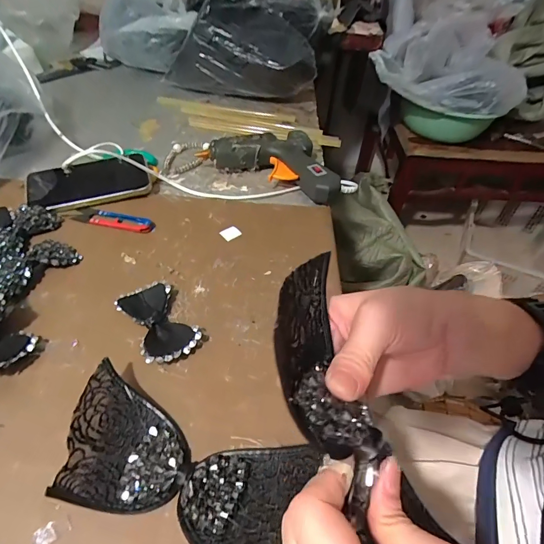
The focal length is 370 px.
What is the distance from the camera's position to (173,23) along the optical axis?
707 mm

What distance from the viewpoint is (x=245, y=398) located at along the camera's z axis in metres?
0.33

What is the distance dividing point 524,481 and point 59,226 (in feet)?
1.83

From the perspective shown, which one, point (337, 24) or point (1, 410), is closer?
point (1, 410)

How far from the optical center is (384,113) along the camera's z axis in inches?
51.08

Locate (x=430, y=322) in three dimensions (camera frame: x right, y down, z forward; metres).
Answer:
(0.097, 0.031, 0.225)

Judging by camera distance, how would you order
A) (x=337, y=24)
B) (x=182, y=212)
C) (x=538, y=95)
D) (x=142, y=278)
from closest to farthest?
(x=142, y=278) → (x=182, y=212) → (x=337, y=24) → (x=538, y=95)

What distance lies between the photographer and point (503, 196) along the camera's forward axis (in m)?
1.30

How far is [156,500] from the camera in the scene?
268mm

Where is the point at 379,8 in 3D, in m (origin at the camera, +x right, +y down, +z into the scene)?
(0.331, -0.810, 1.129)

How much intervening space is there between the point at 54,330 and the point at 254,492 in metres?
0.25

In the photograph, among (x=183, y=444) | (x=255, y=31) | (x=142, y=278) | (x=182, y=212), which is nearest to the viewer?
(x=183, y=444)

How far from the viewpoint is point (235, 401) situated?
1.065ft

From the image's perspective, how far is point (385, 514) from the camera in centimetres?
17.4

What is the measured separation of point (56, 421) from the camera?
31.0 centimetres

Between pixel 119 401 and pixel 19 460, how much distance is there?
0.08 metres

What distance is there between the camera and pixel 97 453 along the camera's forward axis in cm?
27.9

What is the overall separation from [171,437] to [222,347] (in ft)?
0.31

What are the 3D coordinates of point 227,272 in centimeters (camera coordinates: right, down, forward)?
(-5.2, 0.0, 42.9)

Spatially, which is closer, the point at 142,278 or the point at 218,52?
the point at 142,278

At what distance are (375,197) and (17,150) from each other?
0.99 m

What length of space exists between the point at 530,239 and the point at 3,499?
5.896ft

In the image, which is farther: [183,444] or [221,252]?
[221,252]
